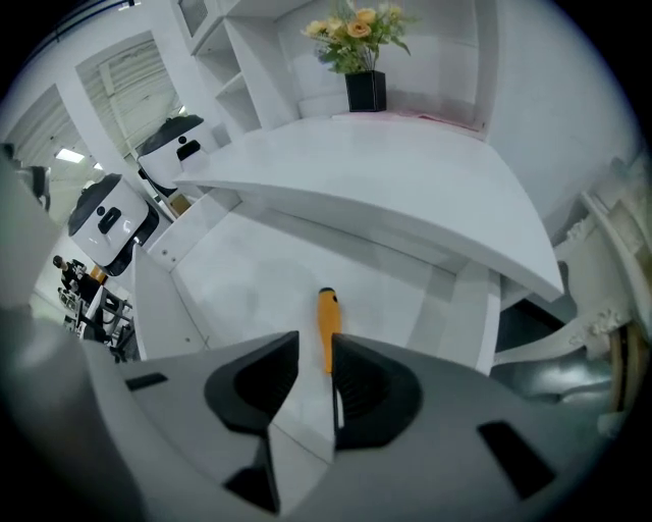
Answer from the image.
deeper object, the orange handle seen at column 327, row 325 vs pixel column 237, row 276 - Pixel column 237, row 276
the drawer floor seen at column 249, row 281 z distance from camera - 25.1 cm
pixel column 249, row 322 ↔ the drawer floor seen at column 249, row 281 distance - 7.2 cm
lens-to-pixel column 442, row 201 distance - 10.2 cm
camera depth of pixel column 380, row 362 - 6.3 cm
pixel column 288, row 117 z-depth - 53.1 cm
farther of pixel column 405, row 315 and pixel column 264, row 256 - Pixel column 264, row 256
